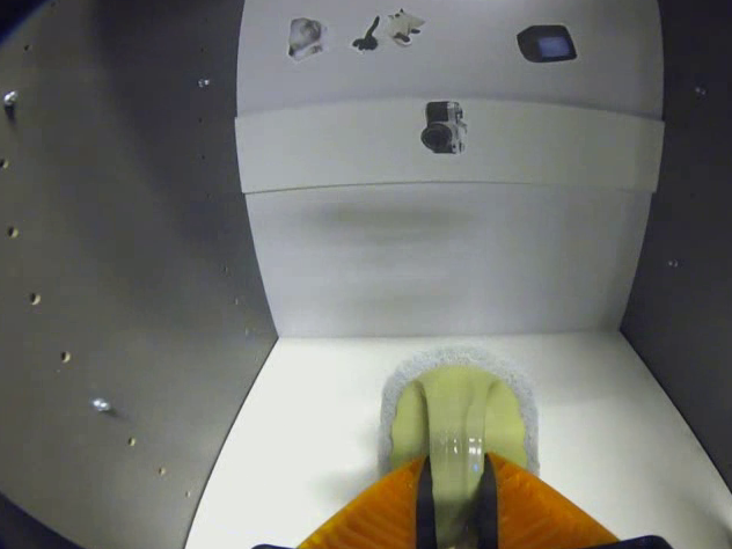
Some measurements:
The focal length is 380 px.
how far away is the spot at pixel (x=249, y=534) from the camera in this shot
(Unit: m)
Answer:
Roughly 0.163 meters from the viewpoint.
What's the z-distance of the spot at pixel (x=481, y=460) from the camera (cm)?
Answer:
Around 12.1 centimeters.
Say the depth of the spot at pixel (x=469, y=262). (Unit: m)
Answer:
The camera is 0.306 meters from the spot at pixel (x=469, y=262).
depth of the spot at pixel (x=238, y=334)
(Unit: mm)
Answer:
The depth is 293 millimeters.
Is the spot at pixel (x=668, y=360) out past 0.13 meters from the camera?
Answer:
Yep.
